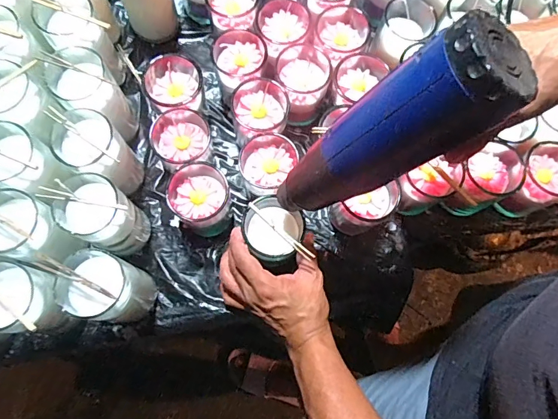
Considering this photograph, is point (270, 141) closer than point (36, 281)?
No

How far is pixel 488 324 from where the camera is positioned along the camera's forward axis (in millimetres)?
472

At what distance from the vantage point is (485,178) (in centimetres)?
49.4

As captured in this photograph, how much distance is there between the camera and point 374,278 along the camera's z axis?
0.535 meters

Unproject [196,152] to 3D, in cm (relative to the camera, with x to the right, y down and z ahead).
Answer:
(-10.1, -7.0, 49.3)

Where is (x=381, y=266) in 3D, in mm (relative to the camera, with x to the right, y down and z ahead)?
(136, 76, 535)

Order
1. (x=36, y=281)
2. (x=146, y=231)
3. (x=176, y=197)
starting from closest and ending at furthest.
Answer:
(x=36, y=281) → (x=176, y=197) → (x=146, y=231)

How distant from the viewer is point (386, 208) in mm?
478

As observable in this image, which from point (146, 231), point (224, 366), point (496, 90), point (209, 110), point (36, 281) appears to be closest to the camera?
point (496, 90)

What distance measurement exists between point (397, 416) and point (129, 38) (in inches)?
25.12

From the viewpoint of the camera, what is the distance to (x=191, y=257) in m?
0.529

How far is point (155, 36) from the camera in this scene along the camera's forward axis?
0.597 metres

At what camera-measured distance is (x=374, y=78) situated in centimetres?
52.1

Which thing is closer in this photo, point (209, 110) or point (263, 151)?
point (263, 151)

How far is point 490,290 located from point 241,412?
79.2cm

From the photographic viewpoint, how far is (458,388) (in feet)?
1.412

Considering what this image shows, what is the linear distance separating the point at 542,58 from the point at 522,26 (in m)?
0.031

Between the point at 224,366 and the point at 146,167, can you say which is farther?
the point at 224,366

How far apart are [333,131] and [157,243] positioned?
0.999 feet

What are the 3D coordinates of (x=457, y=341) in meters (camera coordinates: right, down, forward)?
(0.220, 0.163, 0.499)

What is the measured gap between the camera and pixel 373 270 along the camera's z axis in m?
0.534

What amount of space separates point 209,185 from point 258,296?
14.8 centimetres

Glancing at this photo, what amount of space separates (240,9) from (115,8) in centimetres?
20.5
